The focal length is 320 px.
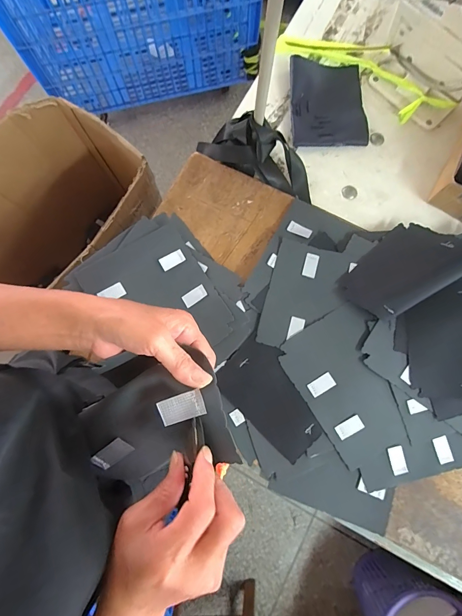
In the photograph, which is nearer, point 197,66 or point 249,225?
point 249,225

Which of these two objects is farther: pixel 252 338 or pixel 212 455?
pixel 252 338

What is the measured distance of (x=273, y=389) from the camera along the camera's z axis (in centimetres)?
45.8

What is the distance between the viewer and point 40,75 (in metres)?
1.25

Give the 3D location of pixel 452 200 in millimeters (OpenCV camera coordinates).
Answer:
(348, -169, 495)

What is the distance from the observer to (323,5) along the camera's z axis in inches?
23.79

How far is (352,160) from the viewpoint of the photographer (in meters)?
0.54

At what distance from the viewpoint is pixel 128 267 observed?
0.47 metres

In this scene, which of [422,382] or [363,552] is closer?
[422,382]

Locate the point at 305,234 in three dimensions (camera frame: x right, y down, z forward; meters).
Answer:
(0.117, -0.116, 0.493)

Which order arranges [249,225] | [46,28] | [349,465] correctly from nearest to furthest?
[349,465] → [249,225] → [46,28]

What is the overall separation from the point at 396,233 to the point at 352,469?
35.8 centimetres

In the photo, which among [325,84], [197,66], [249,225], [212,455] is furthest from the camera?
[197,66]

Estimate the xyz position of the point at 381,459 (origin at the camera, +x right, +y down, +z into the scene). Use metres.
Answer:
(0.212, 0.213, 0.446)

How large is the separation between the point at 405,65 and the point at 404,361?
1.657ft

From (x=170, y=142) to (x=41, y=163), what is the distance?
0.75 meters

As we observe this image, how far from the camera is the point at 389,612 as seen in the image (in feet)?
2.76

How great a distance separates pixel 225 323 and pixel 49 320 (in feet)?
0.81

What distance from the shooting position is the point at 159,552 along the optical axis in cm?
19.2

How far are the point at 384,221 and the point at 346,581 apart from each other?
4.159ft

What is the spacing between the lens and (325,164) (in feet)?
1.78

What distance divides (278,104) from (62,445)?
60.5 cm

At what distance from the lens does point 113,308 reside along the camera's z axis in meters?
0.24
